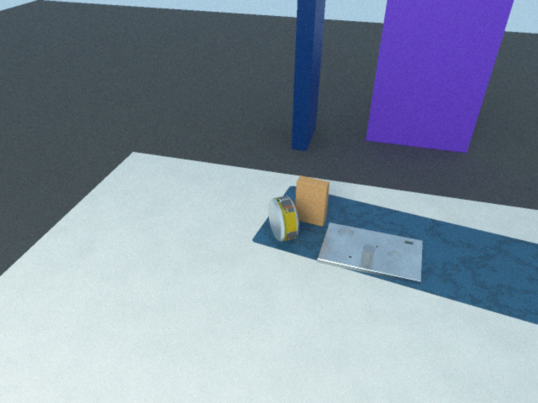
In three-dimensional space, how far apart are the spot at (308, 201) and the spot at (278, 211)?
approx. 9.1 cm
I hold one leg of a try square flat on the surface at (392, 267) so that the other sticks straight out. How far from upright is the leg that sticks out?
approx. 0°
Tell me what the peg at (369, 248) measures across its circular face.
approx. 2.2 cm
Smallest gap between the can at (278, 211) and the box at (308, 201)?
approx. 2.3 cm
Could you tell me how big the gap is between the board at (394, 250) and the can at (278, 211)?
approx. 5.1 cm
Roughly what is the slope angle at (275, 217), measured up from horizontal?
approx. 89°
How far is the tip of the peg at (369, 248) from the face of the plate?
approx. 3.1 cm
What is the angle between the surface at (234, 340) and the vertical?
approx. 90°
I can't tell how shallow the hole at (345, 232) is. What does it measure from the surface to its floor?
approx. 0.5 cm
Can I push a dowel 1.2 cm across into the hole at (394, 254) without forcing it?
yes
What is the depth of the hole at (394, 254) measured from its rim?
approx. 0.3 cm
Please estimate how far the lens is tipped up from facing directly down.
approx. 54°
